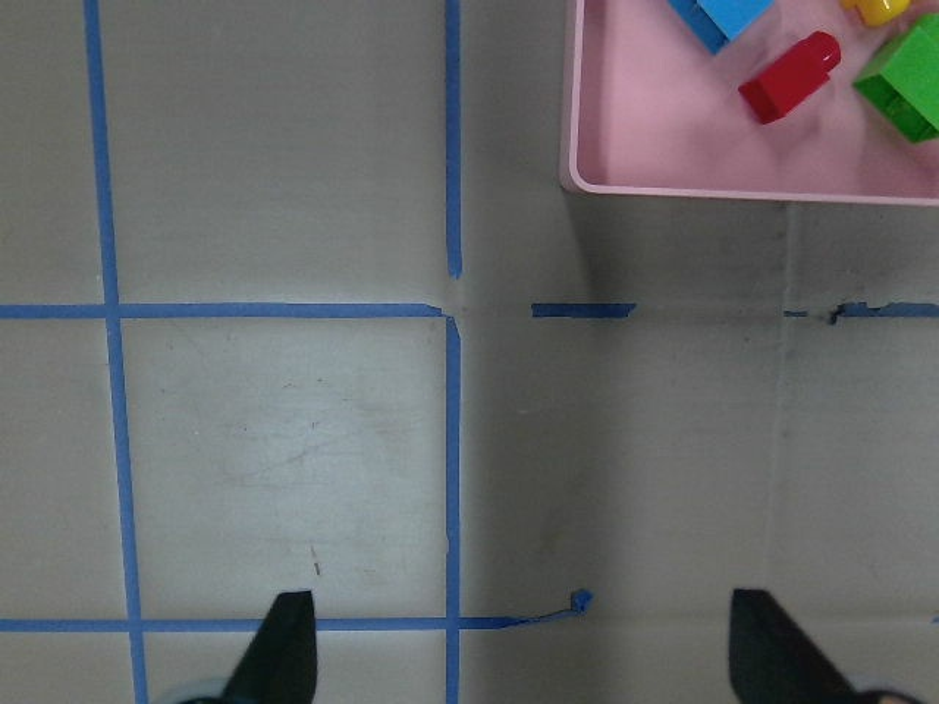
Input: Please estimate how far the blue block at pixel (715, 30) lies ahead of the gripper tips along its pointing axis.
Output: Approximately 312 mm
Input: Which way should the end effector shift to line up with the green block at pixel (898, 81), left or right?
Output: Right
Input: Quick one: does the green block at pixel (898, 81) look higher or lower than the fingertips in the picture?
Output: Higher
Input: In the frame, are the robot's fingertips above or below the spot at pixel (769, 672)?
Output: Above
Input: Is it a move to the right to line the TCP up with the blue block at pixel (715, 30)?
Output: Yes
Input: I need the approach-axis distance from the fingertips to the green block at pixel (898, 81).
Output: Approximately 297 mm
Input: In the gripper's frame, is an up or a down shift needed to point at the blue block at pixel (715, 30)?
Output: Up
